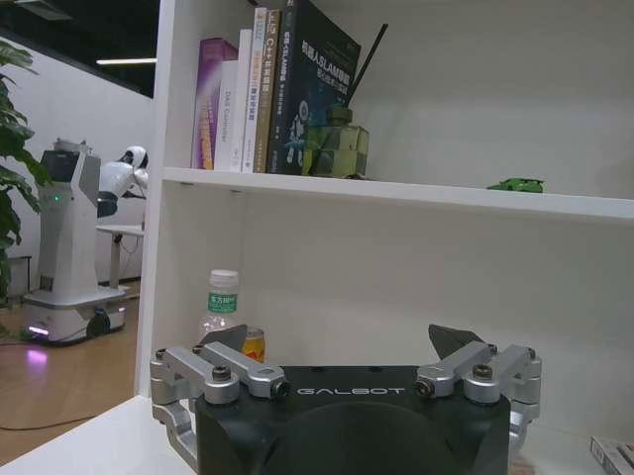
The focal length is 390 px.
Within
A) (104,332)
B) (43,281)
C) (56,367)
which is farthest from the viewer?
(104,332)

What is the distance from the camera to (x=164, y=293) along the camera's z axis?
0.576m

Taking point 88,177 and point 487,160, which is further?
point 88,177

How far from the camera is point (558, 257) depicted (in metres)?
0.585

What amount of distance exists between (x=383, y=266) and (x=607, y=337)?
0.346 metres

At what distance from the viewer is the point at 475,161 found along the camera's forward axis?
62.4 cm

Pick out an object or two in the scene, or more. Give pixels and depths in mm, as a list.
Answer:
- small jar [254, 345]: 619 mm
- bottle [219, 302]: 539 mm

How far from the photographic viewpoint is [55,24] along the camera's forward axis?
6.298 m

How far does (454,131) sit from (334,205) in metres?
0.236

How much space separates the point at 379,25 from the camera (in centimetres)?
66.6

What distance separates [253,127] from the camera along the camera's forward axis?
0.551m

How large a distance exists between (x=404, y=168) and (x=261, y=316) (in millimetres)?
389

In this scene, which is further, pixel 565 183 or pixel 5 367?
pixel 5 367

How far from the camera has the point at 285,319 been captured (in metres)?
0.747

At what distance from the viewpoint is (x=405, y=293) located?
0.667 m

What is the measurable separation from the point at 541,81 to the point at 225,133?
1.585 ft

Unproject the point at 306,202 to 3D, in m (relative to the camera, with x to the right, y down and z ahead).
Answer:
(-0.022, -0.073, 0.721)

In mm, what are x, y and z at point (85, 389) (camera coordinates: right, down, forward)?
(-1209, 768, 2004)
